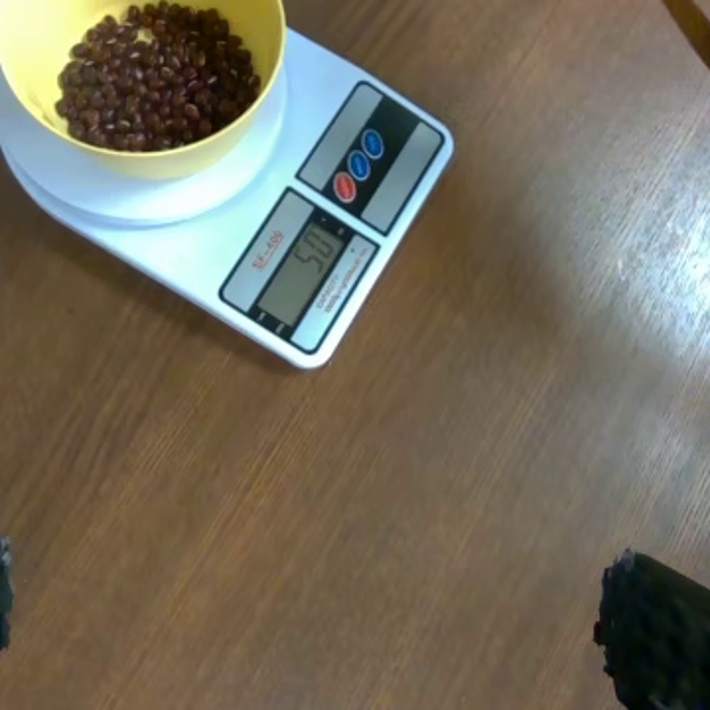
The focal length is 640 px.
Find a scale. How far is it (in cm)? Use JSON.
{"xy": [265, 235], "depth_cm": 31.7}
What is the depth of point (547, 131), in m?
0.366
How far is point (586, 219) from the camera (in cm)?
35.6
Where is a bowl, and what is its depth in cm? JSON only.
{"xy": [42, 36], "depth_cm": 28.4}
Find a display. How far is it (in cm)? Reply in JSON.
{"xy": [318, 249], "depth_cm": 32.1}
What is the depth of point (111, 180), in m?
0.298
